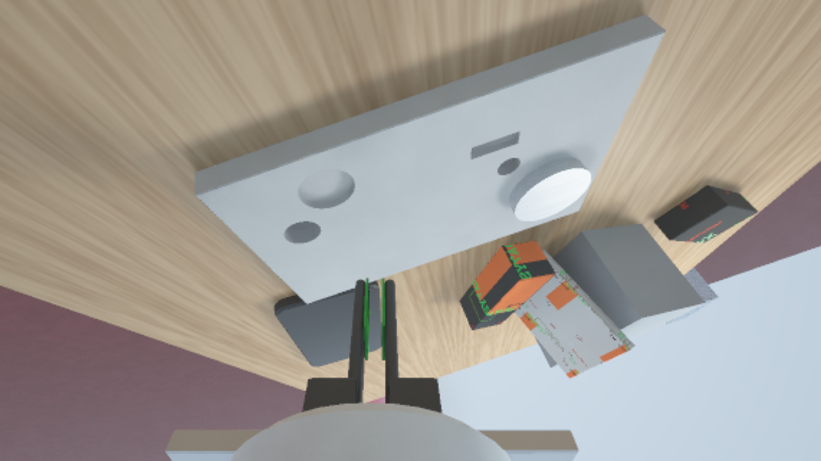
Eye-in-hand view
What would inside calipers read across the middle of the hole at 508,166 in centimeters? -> 1.1
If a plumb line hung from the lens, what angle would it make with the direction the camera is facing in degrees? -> 59
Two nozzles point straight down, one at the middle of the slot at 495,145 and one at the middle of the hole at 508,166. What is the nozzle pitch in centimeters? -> 1.9
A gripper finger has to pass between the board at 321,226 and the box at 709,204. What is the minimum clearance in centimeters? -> 12.7
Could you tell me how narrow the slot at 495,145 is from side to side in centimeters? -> 0.7
